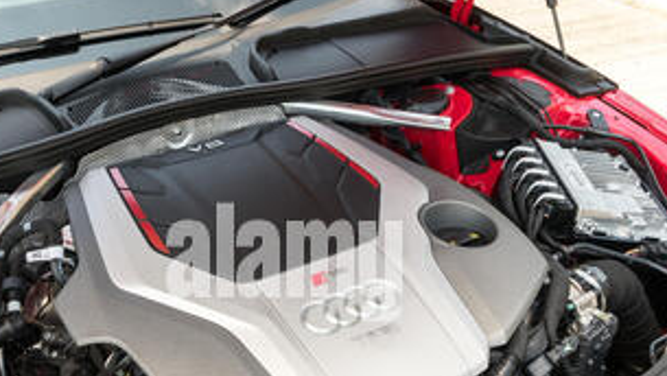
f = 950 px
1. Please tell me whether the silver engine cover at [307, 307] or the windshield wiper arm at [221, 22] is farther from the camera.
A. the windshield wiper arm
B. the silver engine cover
A.
